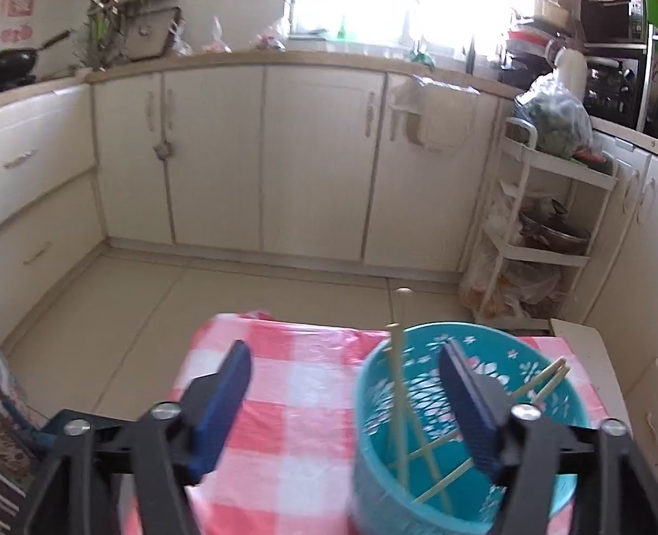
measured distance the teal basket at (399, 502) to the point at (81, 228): 1.41 meters.
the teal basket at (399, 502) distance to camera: 0.10 meters.
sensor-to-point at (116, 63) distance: 1.11 meters.
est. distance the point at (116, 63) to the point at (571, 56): 1.94 meters.
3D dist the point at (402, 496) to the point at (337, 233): 1.06 meters.
